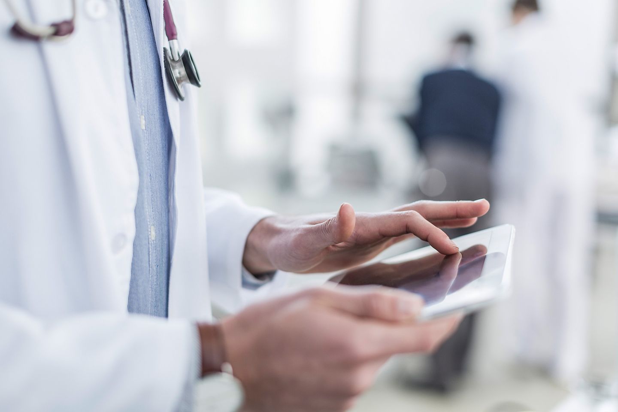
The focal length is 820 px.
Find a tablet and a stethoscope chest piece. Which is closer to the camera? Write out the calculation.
Tablet: at (447, 273), depth ≈ 72.8 cm
Stethoscope chest piece: at (181, 71), depth ≈ 85.0 cm
Depths: 72.8 < 85.0
Closer: tablet
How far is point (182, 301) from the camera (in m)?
0.876
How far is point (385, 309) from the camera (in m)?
0.611
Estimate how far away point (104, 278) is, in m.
0.718
